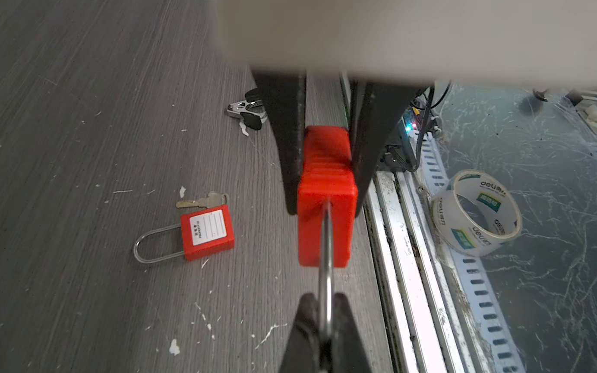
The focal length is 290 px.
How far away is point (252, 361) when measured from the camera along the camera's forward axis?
27.0 cm

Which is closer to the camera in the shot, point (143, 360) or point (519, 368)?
point (143, 360)

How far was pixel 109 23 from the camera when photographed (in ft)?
1.44

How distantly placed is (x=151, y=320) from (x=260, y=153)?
19.3 centimetres

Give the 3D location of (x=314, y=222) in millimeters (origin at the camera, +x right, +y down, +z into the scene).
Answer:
(6, 11, 107)

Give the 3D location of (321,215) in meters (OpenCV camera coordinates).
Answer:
(0.009, 0.009, 0.104)

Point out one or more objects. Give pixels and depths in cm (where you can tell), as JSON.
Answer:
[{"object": "brass key", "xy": [201, 200], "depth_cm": 32.9}, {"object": "red padlock", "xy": [327, 208], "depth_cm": 10.0}, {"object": "tape roll", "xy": [475, 211]}]

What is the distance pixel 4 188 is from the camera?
1.000ft

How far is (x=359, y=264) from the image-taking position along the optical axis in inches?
12.81

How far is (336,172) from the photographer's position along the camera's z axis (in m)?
0.11

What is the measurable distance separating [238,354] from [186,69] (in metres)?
0.35

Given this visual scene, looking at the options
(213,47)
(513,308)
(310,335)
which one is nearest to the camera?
(310,335)

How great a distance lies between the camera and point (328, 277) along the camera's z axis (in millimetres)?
89

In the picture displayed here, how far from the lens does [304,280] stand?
1.011ft

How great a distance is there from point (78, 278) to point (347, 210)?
279 mm

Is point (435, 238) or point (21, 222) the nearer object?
point (21, 222)

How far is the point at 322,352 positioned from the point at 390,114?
0.214 ft

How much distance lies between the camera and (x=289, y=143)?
98 mm
